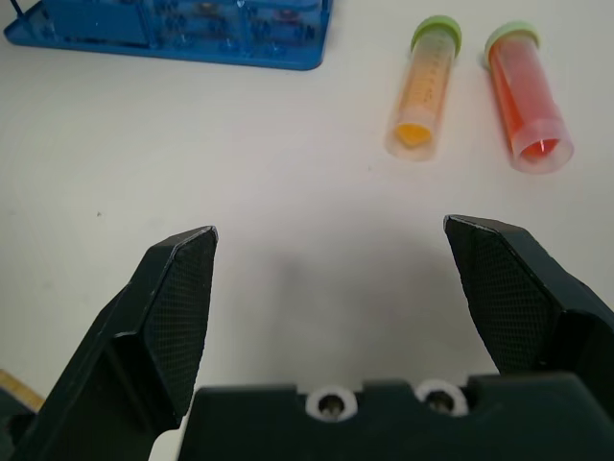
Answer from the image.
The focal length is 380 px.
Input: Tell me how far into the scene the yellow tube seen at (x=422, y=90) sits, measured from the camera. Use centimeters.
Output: 22.2 centimeters
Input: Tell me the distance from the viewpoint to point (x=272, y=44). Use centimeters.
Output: 26.8 centimeters
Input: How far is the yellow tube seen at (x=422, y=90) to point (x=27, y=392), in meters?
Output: 0.243 meters
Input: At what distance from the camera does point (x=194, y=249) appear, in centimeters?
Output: 8.6 centimeters
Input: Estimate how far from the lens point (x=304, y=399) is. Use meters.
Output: 0.057 meters
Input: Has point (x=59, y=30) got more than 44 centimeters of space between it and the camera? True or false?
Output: false
